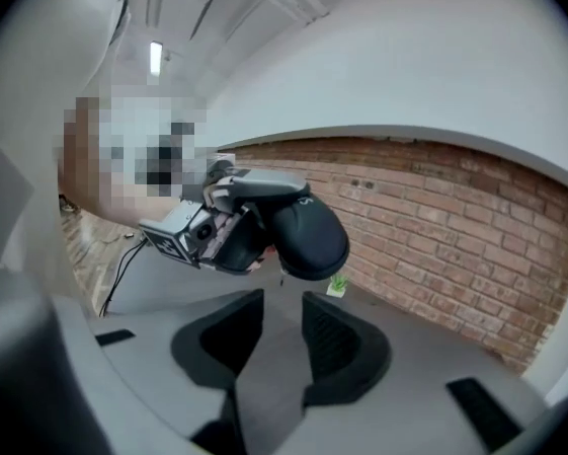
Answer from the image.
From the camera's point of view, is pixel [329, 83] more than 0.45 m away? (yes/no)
yes
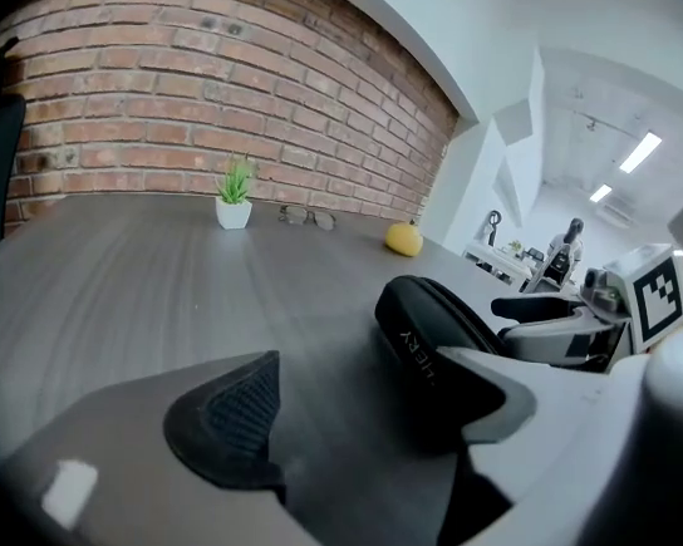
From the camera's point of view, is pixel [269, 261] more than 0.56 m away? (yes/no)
no
